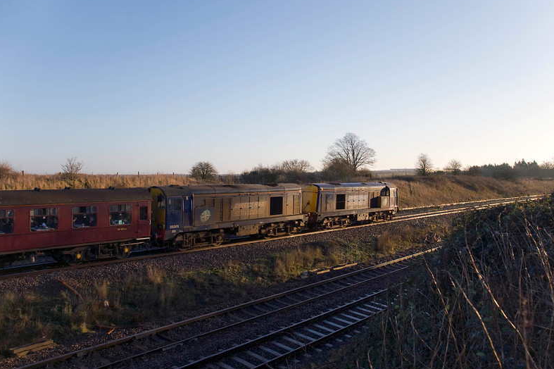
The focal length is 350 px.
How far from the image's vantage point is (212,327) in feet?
31.7

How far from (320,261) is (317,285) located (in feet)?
12.4

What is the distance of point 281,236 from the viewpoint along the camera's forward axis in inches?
859

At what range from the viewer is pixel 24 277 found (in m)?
12.2

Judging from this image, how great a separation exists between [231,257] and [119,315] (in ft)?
21.1

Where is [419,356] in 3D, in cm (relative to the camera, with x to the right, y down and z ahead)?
(195, 235, 474)

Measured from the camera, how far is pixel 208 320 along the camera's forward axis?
10108mm

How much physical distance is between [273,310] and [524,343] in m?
7.63

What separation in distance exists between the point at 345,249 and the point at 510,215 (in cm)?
1287

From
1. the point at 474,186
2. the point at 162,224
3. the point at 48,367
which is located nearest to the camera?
the point at 48,367

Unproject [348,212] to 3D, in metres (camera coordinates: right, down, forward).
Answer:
(5.32, 2.10, 26.02)

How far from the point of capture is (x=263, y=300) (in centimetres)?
1152

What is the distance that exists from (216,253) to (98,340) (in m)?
8.01

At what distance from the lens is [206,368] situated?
7.51 meters

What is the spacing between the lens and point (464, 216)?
25.7ft

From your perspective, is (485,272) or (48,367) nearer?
(485,272)

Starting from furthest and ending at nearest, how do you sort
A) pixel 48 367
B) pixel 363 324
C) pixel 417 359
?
pixel 363 324 > pixel 48 367 > pixel 417 359

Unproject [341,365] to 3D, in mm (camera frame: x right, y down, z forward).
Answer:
(1132, 3202, 6132)

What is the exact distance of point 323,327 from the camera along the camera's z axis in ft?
32.1

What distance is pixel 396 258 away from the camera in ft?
60.5

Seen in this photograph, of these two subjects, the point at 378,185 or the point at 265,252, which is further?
the point at 378,185

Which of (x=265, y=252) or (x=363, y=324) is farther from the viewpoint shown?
(x=265, y=252)

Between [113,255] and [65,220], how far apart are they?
2.71 m
